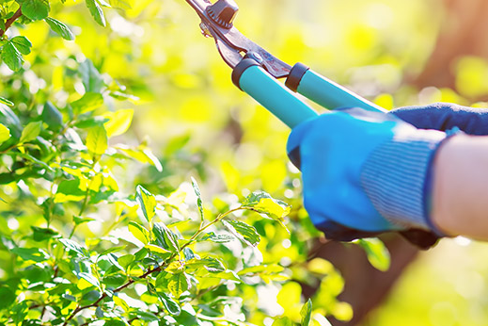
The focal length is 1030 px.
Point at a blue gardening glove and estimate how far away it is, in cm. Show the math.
Pixel: (366, 174)
Endpoints: (289, 134), (442, 235)
Span in pixels = √((442 − 289)² + (235 − 134)²) = 183 px
Physical span ≈ 12.1 cm
Depth = focal length × physical span / span in pixels = 1030 × 12.1 / 183 = 68.1 cm
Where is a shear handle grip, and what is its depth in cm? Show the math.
Pixel: (325, 90)
Endpoints: (289, 75), (384, 112)
Span in pixels = √((384 − 289)² + (112 − 75)²) = 102 px
Physical span ≈ 8.7 cm
Depth = focal length × physical span / span in pixels = 1030 × 8.7 / 102 = 87.9 cm
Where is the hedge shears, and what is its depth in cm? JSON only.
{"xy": [237, 43], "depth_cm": 90.4}
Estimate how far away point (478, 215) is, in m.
0.615
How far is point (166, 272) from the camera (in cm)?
88.5
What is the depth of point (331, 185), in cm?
67.8
